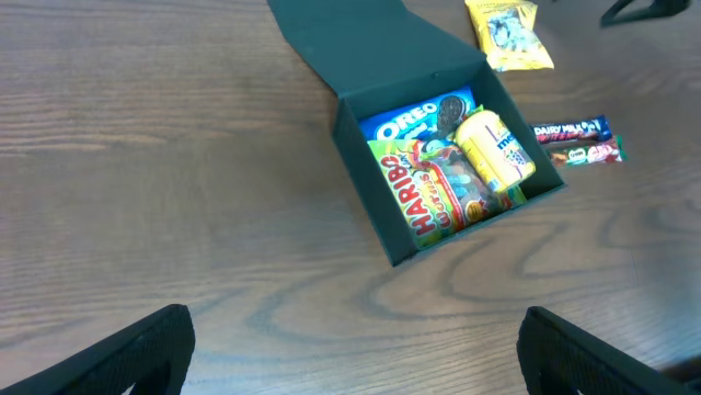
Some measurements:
How far into the scene is the blue biscuit pack located at [427, 120], counting from the camera in cm? Round it. Just the number.
44
Relative to the TCP, is the blue biscuit pack located at [427, 120] off to the right? (Y/N)
Y
